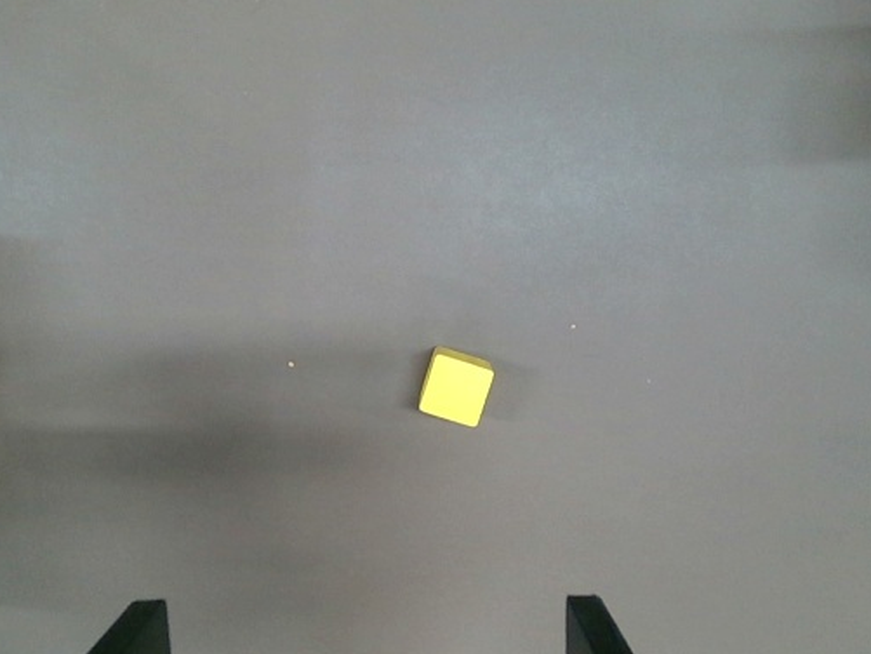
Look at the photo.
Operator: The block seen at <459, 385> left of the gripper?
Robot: no
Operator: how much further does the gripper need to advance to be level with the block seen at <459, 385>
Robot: 38.8 cm in the pointing direction.
